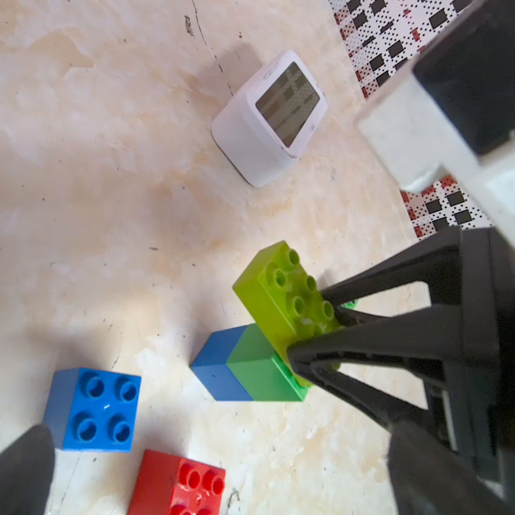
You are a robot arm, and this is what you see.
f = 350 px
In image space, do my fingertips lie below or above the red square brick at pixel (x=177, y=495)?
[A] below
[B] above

[B] above

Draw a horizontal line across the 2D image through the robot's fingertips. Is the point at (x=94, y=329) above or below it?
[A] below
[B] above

[B] above

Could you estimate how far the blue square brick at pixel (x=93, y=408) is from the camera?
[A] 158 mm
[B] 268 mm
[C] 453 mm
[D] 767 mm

[A] 158 mm

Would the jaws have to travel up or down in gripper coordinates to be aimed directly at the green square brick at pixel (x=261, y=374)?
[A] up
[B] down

[B] down

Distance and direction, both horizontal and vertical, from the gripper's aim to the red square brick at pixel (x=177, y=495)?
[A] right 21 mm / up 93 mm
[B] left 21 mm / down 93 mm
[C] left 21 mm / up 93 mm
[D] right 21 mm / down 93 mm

[B] left 21 mm / down 93 mm

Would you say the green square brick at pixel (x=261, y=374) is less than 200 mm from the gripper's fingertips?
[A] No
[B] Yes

[B] Yes

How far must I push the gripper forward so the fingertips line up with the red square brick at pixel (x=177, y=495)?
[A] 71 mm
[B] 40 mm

[B] 40 mm

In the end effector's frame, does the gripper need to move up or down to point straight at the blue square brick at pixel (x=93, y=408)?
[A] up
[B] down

[B] down

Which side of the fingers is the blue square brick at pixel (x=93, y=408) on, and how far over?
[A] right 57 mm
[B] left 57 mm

[B] left 57 mm

